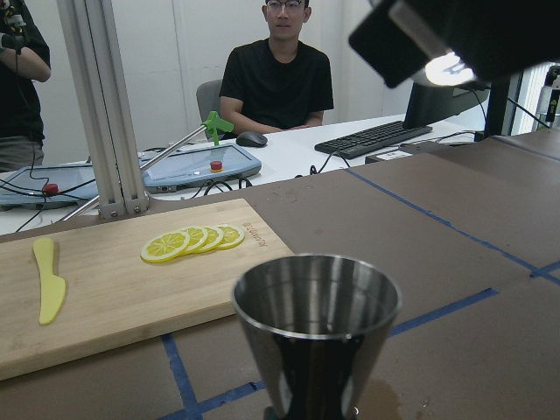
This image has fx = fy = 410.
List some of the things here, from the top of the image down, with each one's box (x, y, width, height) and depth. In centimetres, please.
gray office chair: [196, 79, 25, 43], 183.5 cm
black monitor: [403, 83, 86, 46], 92.1 cm
green plastic clamp: [201, 111, 33, 34], 122.5 cm
black keyboard: [314, 121, 118, 38], 126.4 cm
black computer mouse: [236, 131, 32, 16], 131.3 cm
red emergency stop button: [210, 161, 13, 11], 99.9 cm
red emergency stop button: [42, 183, 18, 14], 88.6 cm
wooden cutting board: [0, 200, 292, 180], 40.3 cm
yellow lemon slice: [216, 224, 29, 25], 50.7 cm
yellow lemon slice: [179, 226, 29, 30], 49.6 cm
yellow lemon slice: [193, 227, 31, 26], 49.6 cm
yellow lemon slice: [140, 231, 50, 31], 47.6 cm
yellow plastic knife: [32, 237, 34, 89], 41.6 cm

